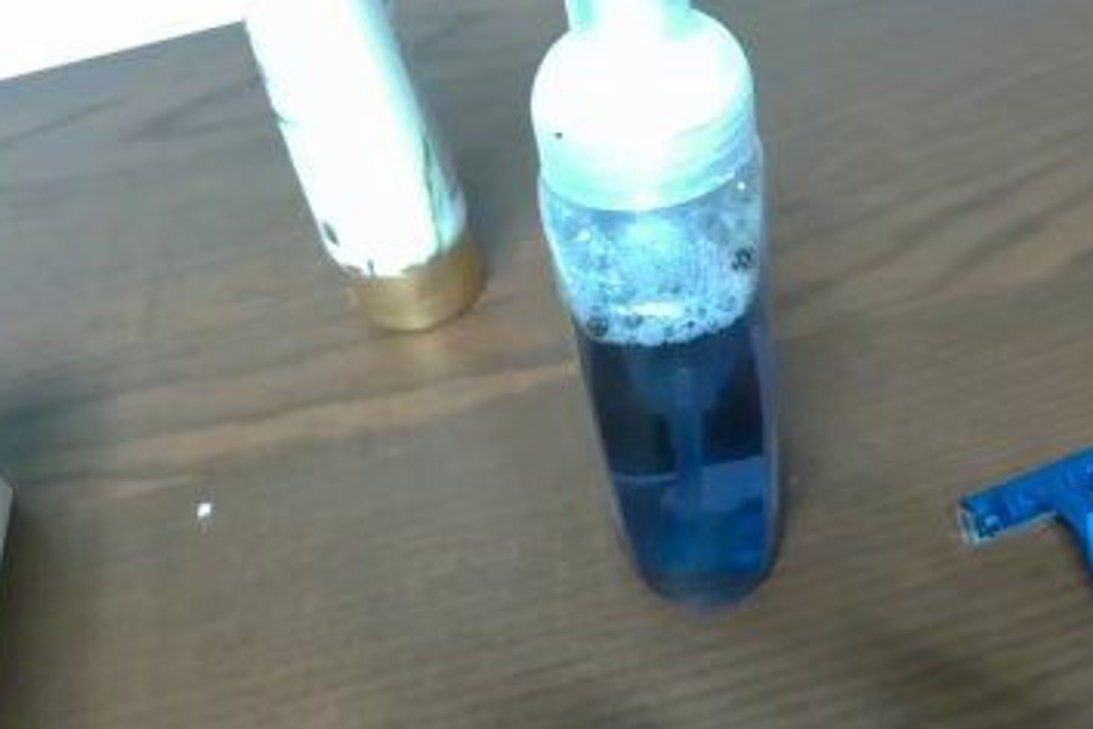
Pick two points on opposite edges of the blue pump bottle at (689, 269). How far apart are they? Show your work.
Physical size: about 3.8 cm
Edges: (561, 281), (761, 263)
Size in pixels = sqrt((761 - 561)^2 + (281 - 263)^2) = 201 px
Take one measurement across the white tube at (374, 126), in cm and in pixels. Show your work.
Physical size: about 4.3 cm
Edges: (292, 158), (425, 108)
Size in pixels = sqrt((425 - 292)^2 + (158 - 108)^2) = 142 px
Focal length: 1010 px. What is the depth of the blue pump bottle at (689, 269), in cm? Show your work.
Distance = focal length * physical size / size in pixels = 1010 * 3.8 / 201 = 19.1 cm
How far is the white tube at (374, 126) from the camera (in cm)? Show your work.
Distance = focal length * physical size / size in pixels = 1010 * 4.3 / 142 = 30.6 cm
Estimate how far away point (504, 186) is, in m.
0.397
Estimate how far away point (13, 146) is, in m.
0.489
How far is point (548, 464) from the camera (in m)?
0.296
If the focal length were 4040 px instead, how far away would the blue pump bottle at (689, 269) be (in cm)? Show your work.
Distance = focal length * physical size / size in pixels = 4040 * 3.8 / 201 = 76.4 cm
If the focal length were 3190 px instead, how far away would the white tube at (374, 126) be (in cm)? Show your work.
Distance = focal length * physical size / size in pixels = 3190 * 4.3 / 142 = 96.6 cm
